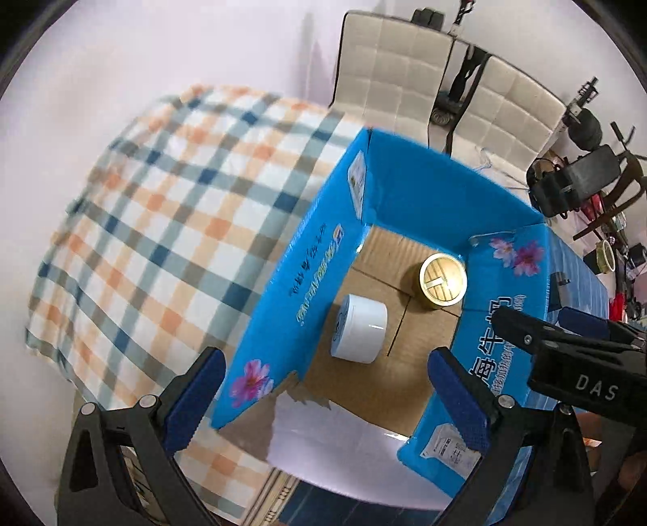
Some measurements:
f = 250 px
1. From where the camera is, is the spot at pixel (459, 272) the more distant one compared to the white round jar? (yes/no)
Yes.
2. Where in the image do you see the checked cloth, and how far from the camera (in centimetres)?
(161, 227), 31.7 cm
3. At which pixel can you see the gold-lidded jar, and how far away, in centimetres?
(442, 281), 26.4 cm
